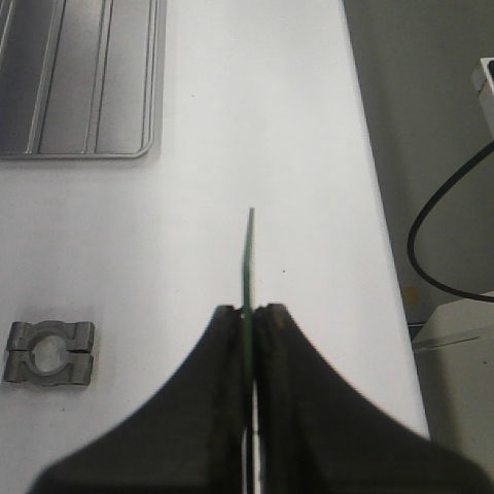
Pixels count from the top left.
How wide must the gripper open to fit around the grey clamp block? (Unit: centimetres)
about 5.1 centimetres
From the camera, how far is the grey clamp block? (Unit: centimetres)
about 31.9 centimetres
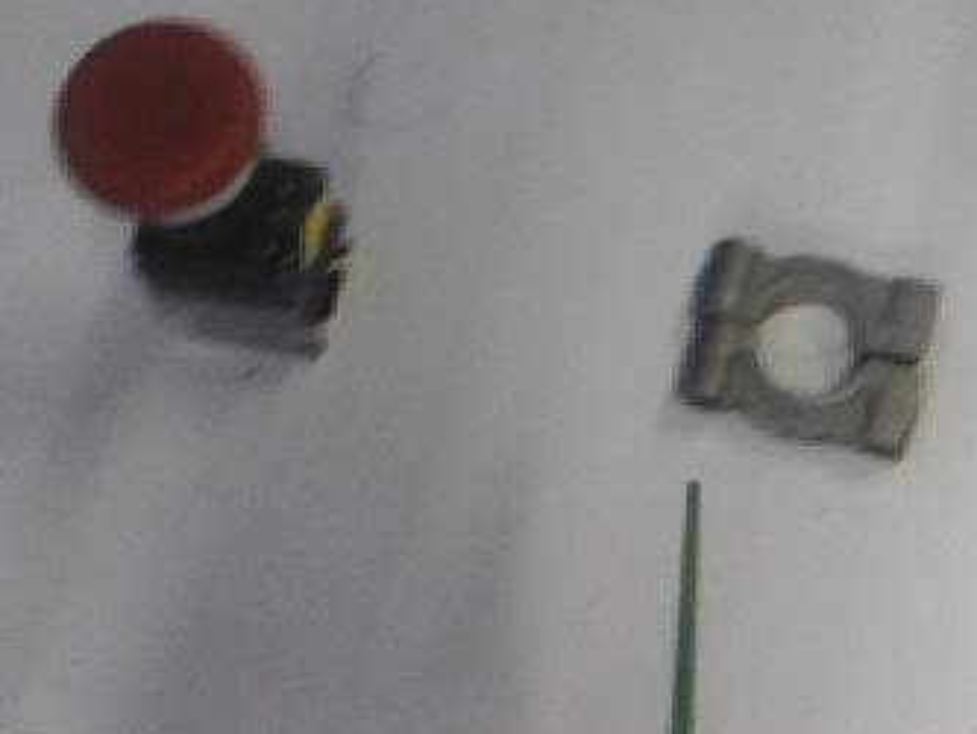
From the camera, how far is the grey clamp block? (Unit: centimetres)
about 31.2 centimetres
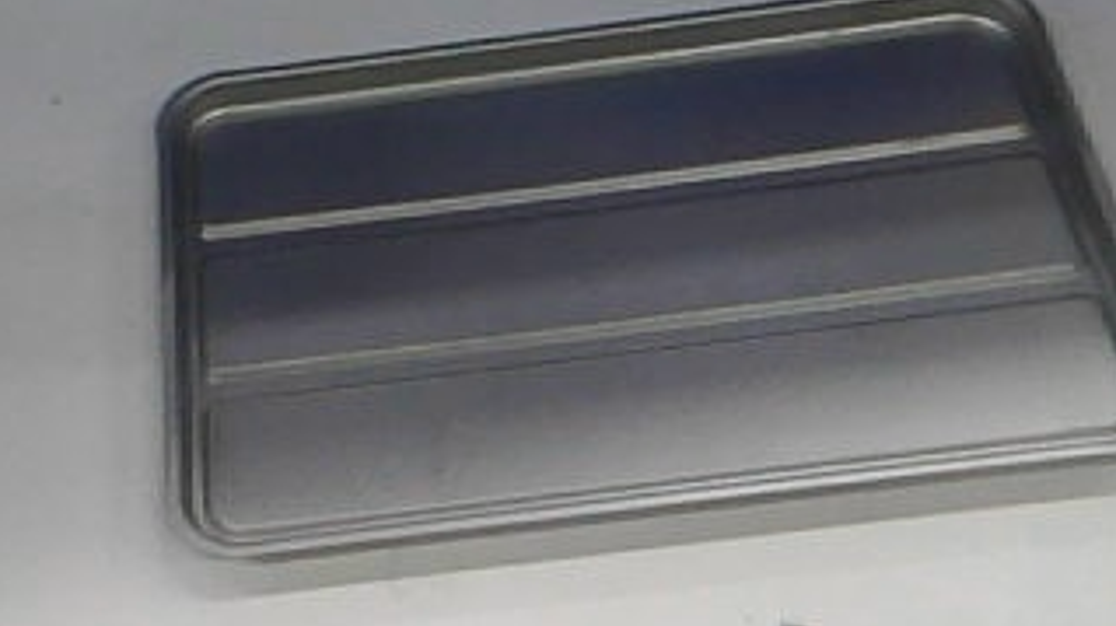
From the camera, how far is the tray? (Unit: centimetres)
about 42.5 centimetres
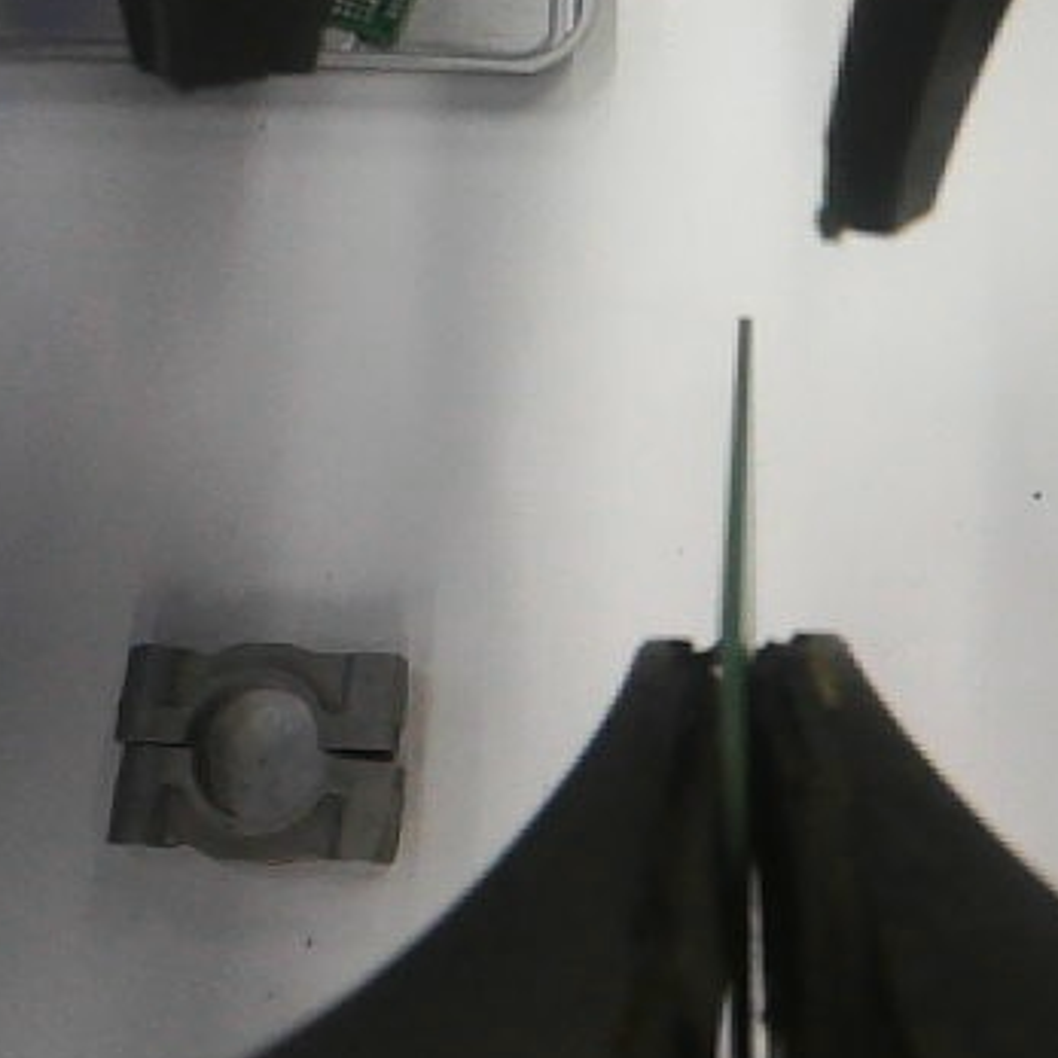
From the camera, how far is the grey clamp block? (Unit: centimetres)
about 29.1 centimetres
